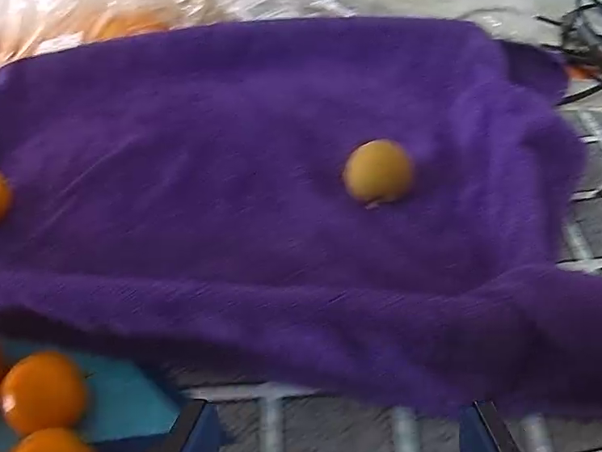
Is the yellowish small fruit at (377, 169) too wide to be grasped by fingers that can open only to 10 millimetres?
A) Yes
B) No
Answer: A
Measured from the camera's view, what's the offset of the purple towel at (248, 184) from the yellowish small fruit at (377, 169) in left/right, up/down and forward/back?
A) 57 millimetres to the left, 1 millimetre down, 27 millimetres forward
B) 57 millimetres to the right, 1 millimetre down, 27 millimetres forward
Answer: A
